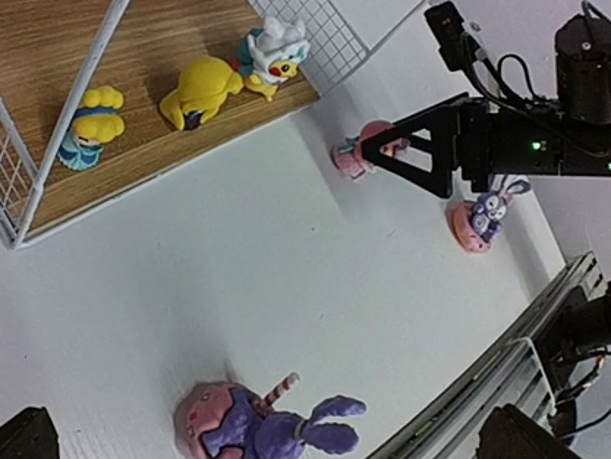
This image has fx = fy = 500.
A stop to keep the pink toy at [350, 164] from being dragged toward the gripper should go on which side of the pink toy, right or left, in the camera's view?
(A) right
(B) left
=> (B)
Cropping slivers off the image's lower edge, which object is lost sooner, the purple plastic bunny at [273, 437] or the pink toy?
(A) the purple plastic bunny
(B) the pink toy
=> (A)
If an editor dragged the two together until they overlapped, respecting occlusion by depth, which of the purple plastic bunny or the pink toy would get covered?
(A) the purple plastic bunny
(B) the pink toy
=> (B)
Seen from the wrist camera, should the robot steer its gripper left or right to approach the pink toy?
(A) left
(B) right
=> (B)
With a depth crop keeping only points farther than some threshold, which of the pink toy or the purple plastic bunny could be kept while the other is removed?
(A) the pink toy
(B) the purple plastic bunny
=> (A)
